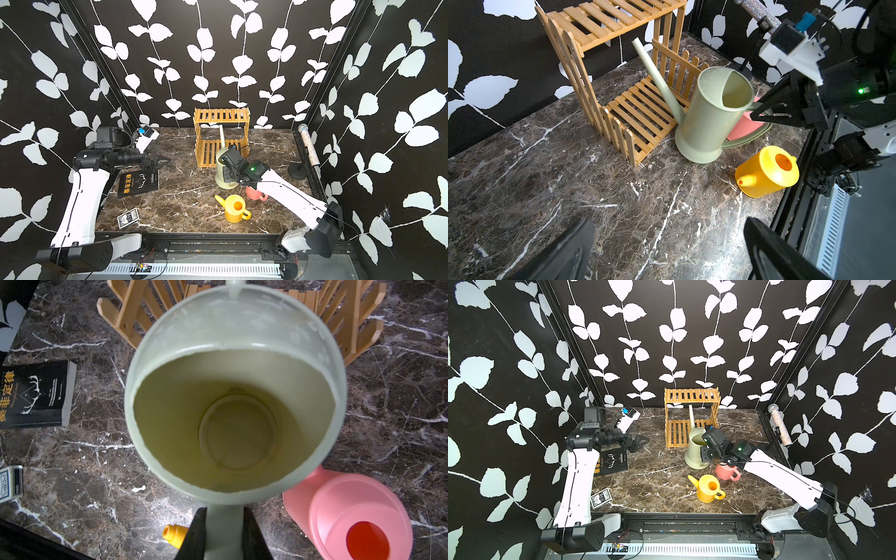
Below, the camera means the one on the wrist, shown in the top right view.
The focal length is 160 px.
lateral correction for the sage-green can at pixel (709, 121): right
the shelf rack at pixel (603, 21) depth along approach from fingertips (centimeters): 27.0
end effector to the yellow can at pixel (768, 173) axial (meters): 0.215
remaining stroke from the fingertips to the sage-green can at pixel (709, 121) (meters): 0.234
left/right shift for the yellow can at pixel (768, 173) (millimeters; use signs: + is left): -224
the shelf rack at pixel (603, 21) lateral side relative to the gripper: left
